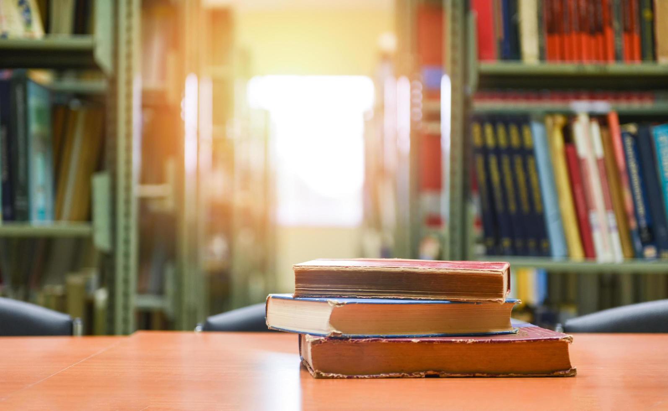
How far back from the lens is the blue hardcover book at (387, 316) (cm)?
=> around 86 centimetres
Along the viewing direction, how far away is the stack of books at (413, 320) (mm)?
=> around 860 millimetres
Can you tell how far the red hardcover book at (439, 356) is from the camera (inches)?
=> around 34 inches
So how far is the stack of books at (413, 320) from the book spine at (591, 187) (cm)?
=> around 70 centimetres
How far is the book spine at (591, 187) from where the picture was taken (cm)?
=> around 146 centimetres
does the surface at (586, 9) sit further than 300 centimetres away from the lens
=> no
